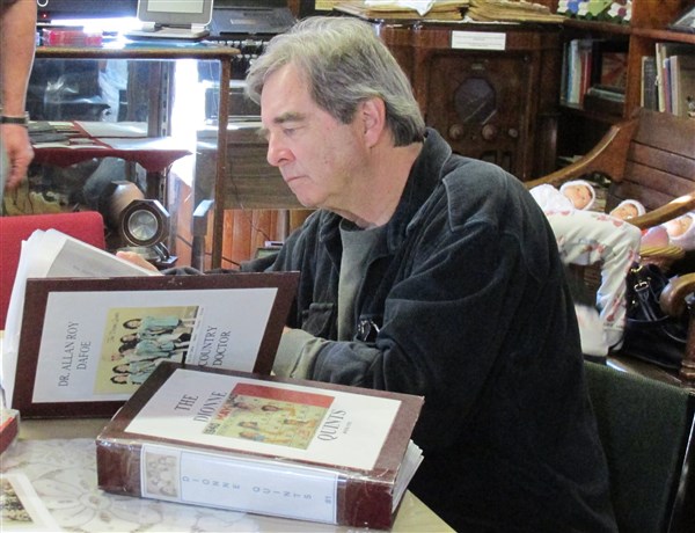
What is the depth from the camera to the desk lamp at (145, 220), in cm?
333.4
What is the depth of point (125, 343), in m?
1.321
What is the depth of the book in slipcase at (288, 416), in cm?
114.6
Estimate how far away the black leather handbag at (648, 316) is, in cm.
292.8
